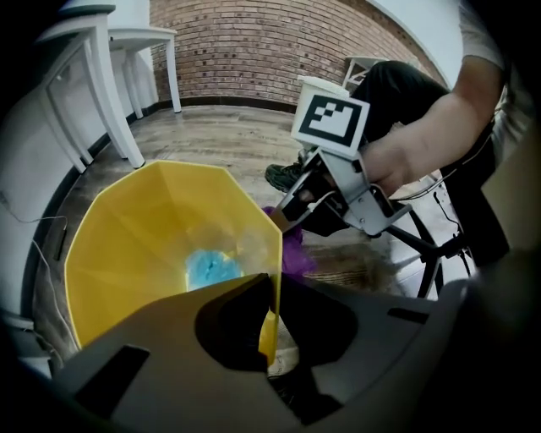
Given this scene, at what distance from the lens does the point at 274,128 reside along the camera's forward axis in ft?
2.76

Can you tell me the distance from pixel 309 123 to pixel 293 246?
0.14 m

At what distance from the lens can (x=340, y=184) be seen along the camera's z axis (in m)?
0.10

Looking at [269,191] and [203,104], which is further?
[203,104]

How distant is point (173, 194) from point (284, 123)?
109.7 cm

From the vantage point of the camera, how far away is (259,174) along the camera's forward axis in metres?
0.55

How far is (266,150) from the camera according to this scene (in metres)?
0.66

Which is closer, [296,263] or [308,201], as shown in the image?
[308,201]

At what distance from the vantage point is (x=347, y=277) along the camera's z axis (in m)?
0.37

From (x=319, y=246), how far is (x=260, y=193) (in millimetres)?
295

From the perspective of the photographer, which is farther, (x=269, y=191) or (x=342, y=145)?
(x=269, y=191)

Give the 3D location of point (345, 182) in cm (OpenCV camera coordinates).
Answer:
(6.6, -2.8, 10.2)

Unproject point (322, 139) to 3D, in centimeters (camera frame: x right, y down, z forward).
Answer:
(4.7, -6.8, 10.2)

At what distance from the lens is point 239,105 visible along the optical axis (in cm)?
103.8

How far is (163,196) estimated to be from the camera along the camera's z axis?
132 millimetres

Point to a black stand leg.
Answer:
[439, 246]

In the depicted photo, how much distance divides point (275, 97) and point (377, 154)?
141.1 centimetres

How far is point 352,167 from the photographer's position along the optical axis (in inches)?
3.85

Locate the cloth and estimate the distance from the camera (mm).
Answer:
[294,253], 159 mm
